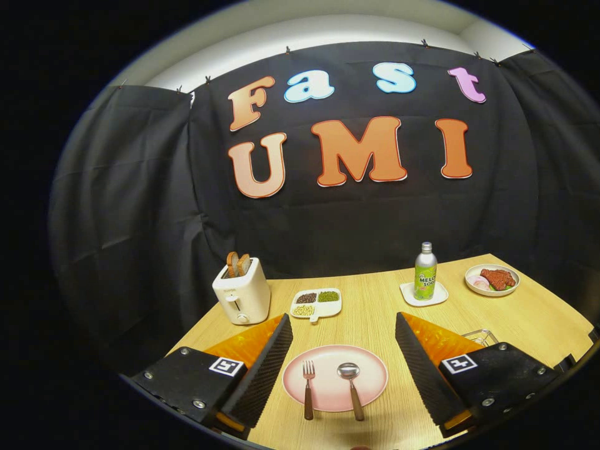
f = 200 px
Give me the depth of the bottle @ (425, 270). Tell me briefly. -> The depth is 17.0in.
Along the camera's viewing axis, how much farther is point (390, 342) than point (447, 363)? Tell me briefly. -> Roughly 11.8in.
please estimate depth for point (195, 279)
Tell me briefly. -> It's roughly 36.1in from the lens.
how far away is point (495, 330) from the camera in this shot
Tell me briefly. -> 9.4in from the camera.
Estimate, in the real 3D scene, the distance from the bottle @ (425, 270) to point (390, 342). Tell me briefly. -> They're about 8.9in apart.
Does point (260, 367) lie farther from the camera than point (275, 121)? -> No.
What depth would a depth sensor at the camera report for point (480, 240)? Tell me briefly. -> The camera is 24.4in from point (480, 240).
